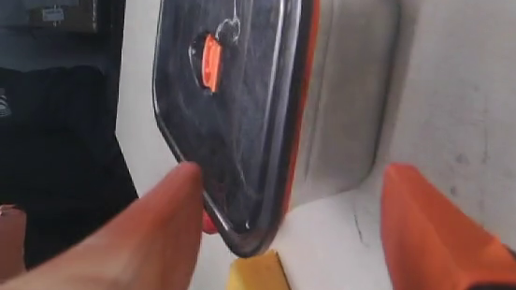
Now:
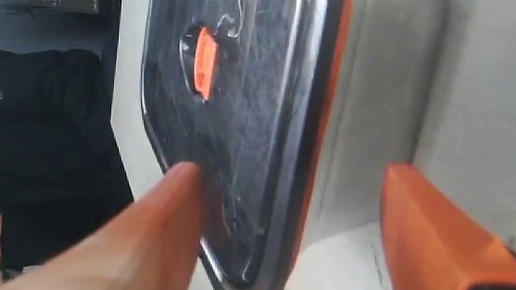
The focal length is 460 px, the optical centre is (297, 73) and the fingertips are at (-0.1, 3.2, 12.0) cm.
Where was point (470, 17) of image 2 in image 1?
[416, 19]
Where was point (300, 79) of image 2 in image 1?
[284, 67]
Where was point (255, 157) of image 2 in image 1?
[254, 130]
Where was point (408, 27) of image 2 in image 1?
[369, 29]
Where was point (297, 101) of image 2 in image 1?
[283, 83]
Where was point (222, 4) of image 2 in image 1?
[223, 15]
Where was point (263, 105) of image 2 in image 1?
[258, 89]
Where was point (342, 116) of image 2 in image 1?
[320, 97]
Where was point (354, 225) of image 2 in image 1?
[337, 191]
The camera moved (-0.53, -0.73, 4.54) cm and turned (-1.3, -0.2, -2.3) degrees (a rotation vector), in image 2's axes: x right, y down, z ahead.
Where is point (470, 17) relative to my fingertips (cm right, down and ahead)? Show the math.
Match in image 1: (416, 19)
Lens distortion: small
Corrected for the turn = (416, 19) rotated by (1.3, 0.2, 2.3) degrees = (420, 13)
Parallax in x = 420 - 470 = -50 px
Pixels from centre = 420 - 297 = 123 px
Depth = (focal length * move right - pixels from centre * move ahead) / parallax = (460 * (-0.53) - 123 * 4.54) / (-50) = (-243.8 - 558.42) / (-50) = -802.22 / (-50) = 16.0 cm
Right of the camera = (x - centre x) * depth / focal length = (470 - 297) * 16.0 / 460 = 6.0 cm
Down from the camera = (y - centre y) * depth / focal length = (17 - 73) * 16.0 / 460 = -1.9 cm
Offset = (right, down, depth) - fingertips = (6.0, -1.9, 16.0) - (-0.1, 3.2, 12.0) = (6.1, -5.1, 4.0) cm
Would the fingertips close on that exact spot? no
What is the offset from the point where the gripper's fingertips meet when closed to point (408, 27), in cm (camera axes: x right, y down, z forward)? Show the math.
Match in image 1: (369, 29)
Lens distortion: small
Corrected for the turn = (369, 29) rotated by (1.3, 0.2, 2.3) degrees = (373, 21)
Parallax in x = 373 - 408 = -35 px
Pixels from centre = 373 - 297 = 76 px
Depth = (focal length * move right - pixels from centre * move ahead) / parallax = (460 * (-0.53) - 76 * 4.54) / (-35) = (-243.8 - 345.04) / (-35) = -588.84 / (-35) = 16.8 cm
Right of the camera = (x - centre x) * depth / focal length = (408 - 297) * 16.8 / 460 = 4.1 cm
Down from the camera = (y - centre y) * depth / focal length = (27 - 73) * 16.8 / 460 = -1.7 cm
Offset = (right, down, depth) - fingertips = (4.1, -1.7, 16.8) - (-0.1, 3.2, 12.0) = (4.2, -4.9, 4.8) cm
Would the fingertips close on that exact spot? no
